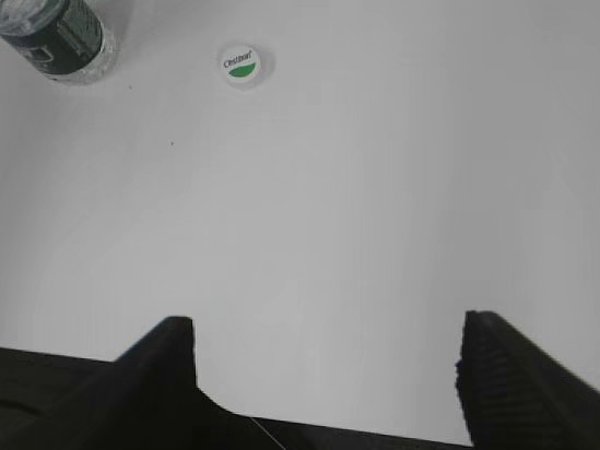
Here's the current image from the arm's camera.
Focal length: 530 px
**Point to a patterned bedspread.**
I don't see the patterned bedspread anywhere in the frame.

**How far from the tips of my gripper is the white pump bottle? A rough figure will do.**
I can't tell, because I don't see any white pump bottle.

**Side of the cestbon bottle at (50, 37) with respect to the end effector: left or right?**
left

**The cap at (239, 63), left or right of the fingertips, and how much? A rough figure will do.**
left 0.06 m

